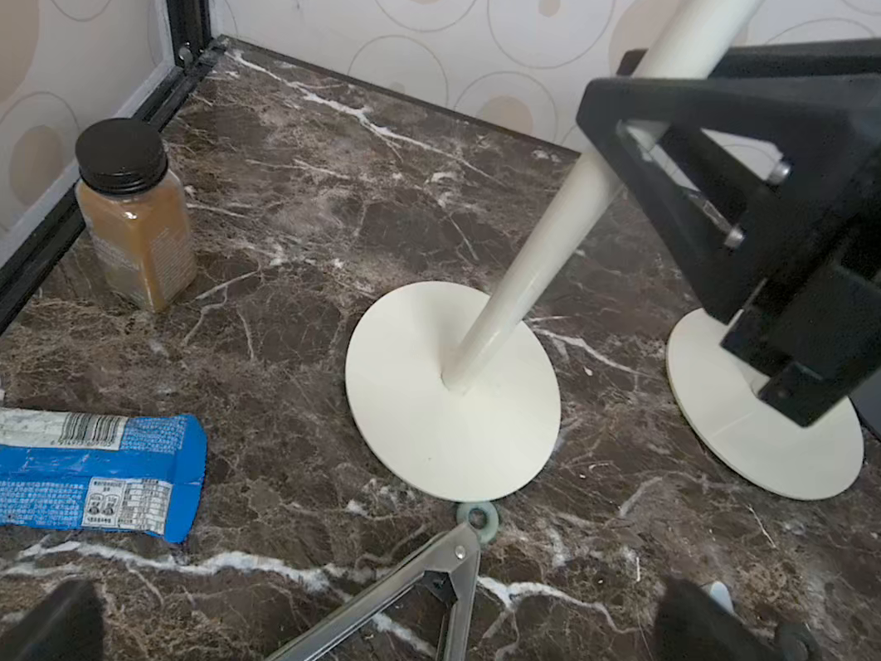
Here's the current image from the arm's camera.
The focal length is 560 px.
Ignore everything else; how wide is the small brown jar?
53 millimeters
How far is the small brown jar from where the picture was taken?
283 millimeters
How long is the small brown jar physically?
106 millimeters
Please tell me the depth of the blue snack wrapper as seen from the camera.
279 millimeters
